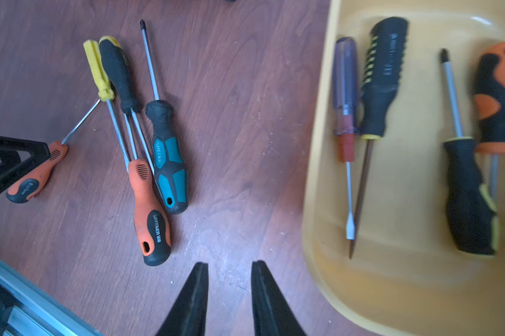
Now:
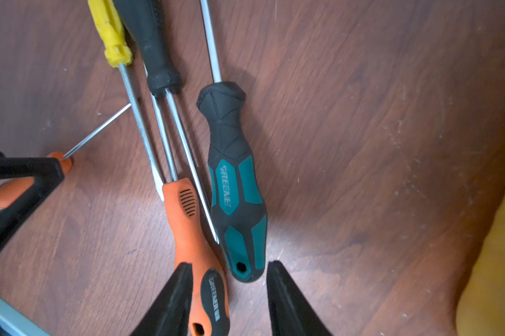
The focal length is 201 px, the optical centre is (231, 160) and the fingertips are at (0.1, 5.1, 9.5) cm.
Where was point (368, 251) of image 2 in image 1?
[253, 192]
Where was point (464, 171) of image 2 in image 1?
[296, 136]
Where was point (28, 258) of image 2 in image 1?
[40, 235]
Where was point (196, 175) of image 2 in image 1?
[149, 157]
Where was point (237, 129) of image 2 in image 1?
[166, 124]
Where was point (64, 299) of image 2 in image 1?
[63, 263]
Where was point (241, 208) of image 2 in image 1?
[166, 164]
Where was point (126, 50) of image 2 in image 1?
[110, 91]
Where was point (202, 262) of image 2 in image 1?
[150, 205]
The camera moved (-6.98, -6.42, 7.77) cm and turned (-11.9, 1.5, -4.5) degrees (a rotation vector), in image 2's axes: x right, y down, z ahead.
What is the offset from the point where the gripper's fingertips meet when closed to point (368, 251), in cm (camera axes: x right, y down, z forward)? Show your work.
In image 1: (253, 192)
Lens distortion: small
Without the rotation = (253, 192) rotated by (11.9, -1.5, 4.5) degrees = (247, 151)
Shift in x = 247 − 368 = -121 px
Pixels from centre = 247 − 231 = 16 px
Depth = (focal length × move right − pixels from centre × move ahead) ÷ shift = (201 × (-6.98) − 16 × 7.77) ÷ (-121) = (-1402.98 − 124.32) ÷ (-121) = -1527.3 ÷ (-121) = 12.6 cm
Right of the camera ≈ 8.6 cm
Down from the camera ≈ 5.4 cm
From the fingertips = (right, down, depth) − fingertips = (8.6, 5.4, 12.6) − (0.1, 5.1, 9.5) = (8.5, 0.3, 3.1) cm
Would the fingertips close on that exact spot? no
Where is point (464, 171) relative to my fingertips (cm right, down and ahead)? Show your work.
In image 1: (296, 136)
Lens distortion: small
Without the rotation = (296, 136) rotated by (11.9, -1.5, 4.5) degrees = (296, 98)
Shift in x = 296 − 464 = -168 px
Pixels from centre = 296 − 231 = 65 px
Depth = (focal length × move right − pixels from centre × move ahead) ÷ shift = (201 × (-6.98) − 65 × 7.77) ÷ (-168) = (-1402.98 − 505.05) ÷ (-168) = -1908.03 ÷ (-168) = 11.4 cm
Right of the camera = (x − centre x) × depth ÷ focal length = (464 − 231) × 11.4 ÷ 201 = 13.2 cm
Down from the camera = (y − centre y) × depth ÷ focal length = (171 − 160) × 11.4 ÷ 201 = 0.6 cm
From the fingertips = (right, down, depth) − fingertips = (13.2, 0.6, 11.4) − (0.1, 5.1, 9.5) = (13.1, -4.5, 1.9) cm
Would the fingertips close on that exact spot? no
